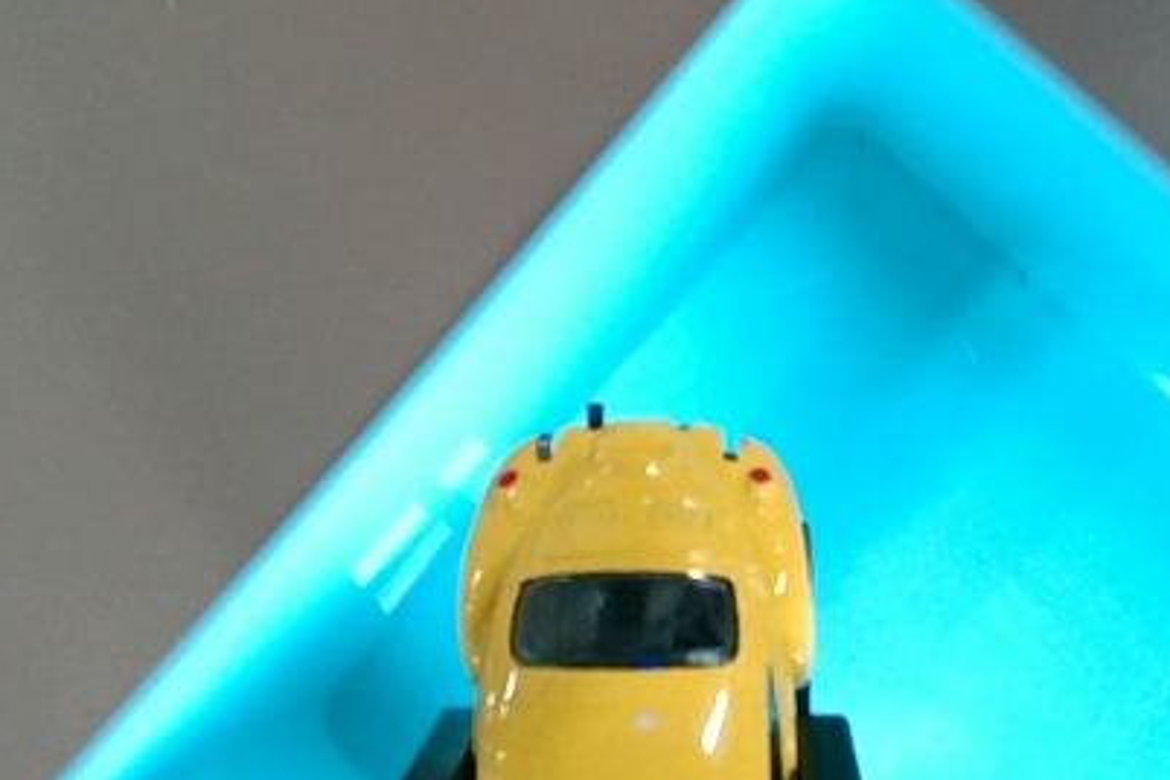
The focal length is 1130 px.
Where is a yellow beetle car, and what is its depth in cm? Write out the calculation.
Pixel: (635, 612)
Opposite edges: (475, 734), (796, 734)
Size in pixels = 796 - 475 = 321 px
Real size ≈ 3.9 cm
Depth = focal length * real size / size in pixels = 1130 * 3.9 / 321 = 13.7 cm
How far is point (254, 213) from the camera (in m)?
0.312
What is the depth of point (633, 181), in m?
0.204
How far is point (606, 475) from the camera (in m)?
0.148
